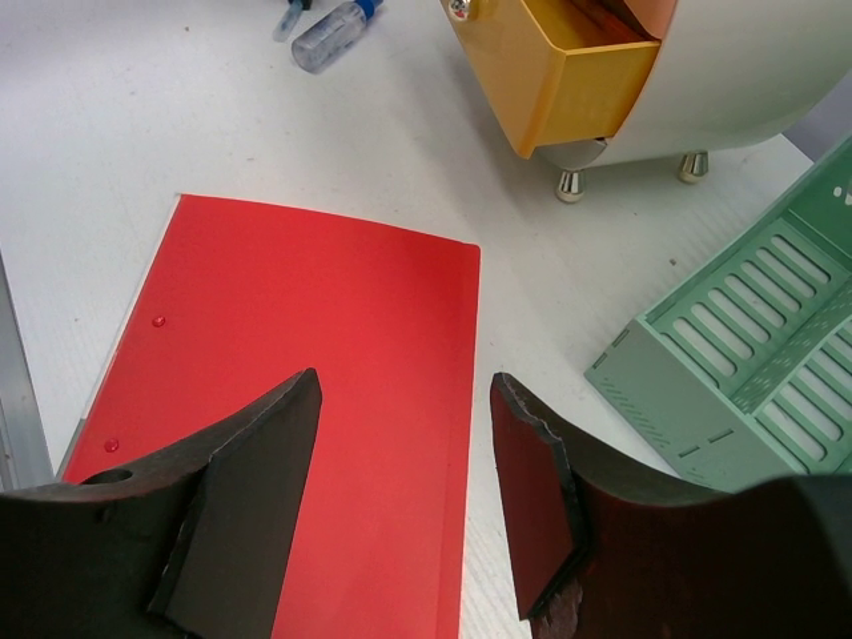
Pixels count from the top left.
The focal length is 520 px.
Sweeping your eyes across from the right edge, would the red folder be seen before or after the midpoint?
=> After.
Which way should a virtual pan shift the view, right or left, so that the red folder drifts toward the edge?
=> Right.
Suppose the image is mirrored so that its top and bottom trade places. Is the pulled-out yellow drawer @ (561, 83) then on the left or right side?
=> Right.
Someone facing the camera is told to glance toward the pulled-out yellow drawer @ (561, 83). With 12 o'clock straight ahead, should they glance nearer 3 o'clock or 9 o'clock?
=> 9 o'clock.
